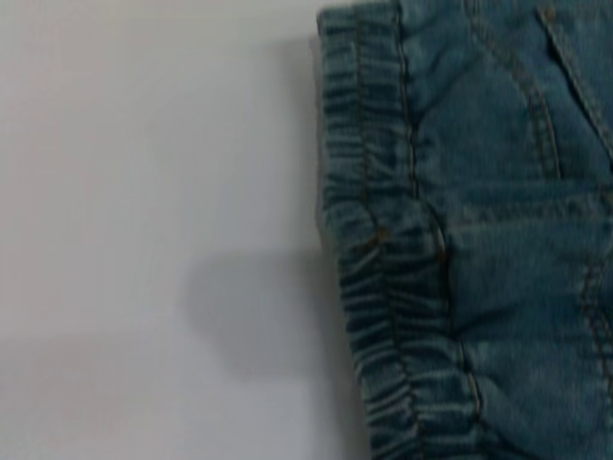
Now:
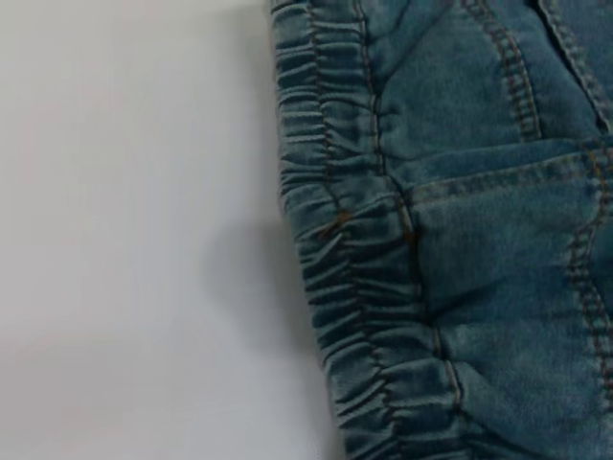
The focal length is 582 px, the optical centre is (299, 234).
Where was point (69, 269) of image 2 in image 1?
[117, 249]
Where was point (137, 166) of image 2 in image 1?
[185, 160]
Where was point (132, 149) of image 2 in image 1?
[181, 145]
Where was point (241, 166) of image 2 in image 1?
[281, 169]
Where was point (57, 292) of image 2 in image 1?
[106, 269]
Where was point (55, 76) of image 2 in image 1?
[113, 72]
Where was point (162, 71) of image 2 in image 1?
[212, 76]
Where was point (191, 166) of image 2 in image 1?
[235, 165]
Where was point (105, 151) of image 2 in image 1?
[156, 145]
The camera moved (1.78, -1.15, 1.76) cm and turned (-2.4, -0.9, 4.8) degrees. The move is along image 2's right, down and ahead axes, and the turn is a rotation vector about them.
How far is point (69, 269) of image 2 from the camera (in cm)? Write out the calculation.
Match in image 1: (117, 249)
Lens distortion: small
Without the rotation = (117, 249) rotated by (2.4, 0.9, -4.8) degrees = (128, 239)
Parallax in x = 128 - 69 = 59 px
Pixels from centre = 128 - 299 = -171 px
Depth = (focal length * move right - pixels from centre * move ahead) / parallax = (582 * 1.78 - (-171) * 1.76) / 59 = (1035.96 - (-300.96)) / 59 = 1336.92 / 59 = 22.7 cm
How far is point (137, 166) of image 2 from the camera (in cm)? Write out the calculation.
Match in image 1: (185, 160)
Lens distortion: small
Without the rotation = (185, 160) rotated by (2.4, 0.9, -4.8) degrees = (187, 145)
Parallax in x = 187 - 137 = 50 px
Pixels from centre = 187 - 299 = -112 px
Depth = (focal length * move right - pixels from centre * move ahead) / parallax = (582 * 1.78 - (-112) * 1.76) / 50 = (1035.96 - (-197.12)) / 50 = 1233.08 / 50 = 24.7 cm
